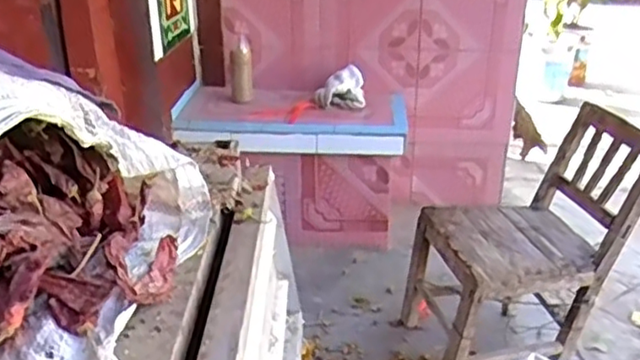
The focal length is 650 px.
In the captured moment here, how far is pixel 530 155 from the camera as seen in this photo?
2.330m

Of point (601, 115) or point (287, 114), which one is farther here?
point (287, 114)

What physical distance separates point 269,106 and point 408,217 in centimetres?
58.1

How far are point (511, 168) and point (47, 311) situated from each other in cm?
190.2

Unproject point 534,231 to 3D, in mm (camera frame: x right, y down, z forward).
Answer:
(459, 111, 1392)

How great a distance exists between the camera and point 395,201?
212.4 cm

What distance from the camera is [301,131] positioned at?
1684 millimetres

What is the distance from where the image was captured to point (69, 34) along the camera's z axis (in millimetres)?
1486

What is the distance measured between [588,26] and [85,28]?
1759 mm

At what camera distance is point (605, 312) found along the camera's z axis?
5.361 ft

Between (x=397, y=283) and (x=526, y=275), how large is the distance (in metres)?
0.503

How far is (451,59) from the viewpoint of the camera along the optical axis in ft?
5.798

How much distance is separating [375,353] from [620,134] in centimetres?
70.6

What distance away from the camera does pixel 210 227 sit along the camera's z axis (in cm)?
77.8

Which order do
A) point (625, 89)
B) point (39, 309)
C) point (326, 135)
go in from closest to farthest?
1. point (39, 309)
2. point (326, 135)
3. point (625, 89)

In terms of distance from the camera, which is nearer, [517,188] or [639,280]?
[639,280]

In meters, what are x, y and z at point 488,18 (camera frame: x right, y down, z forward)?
(0.430, -0.413, 1.658)

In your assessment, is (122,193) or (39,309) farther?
(122,193)

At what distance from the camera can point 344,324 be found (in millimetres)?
1597

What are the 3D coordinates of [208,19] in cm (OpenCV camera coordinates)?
(-32.4, -46.3, 187.8)

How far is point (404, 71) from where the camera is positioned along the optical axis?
1.821m

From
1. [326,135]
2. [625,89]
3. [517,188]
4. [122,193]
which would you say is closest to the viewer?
[122,193]

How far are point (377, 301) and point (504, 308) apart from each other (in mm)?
320
